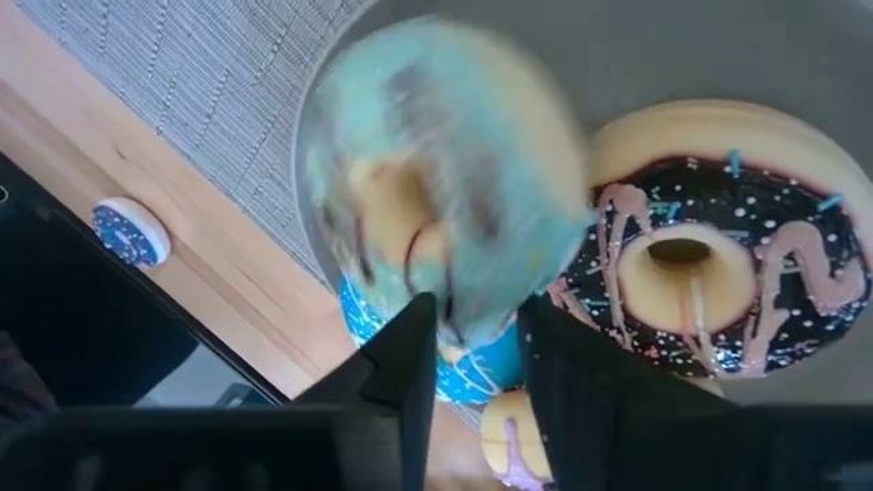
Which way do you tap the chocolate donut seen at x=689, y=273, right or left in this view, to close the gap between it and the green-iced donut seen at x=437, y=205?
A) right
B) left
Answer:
B
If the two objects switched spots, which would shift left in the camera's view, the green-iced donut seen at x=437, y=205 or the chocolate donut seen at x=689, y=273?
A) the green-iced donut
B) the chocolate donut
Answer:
B
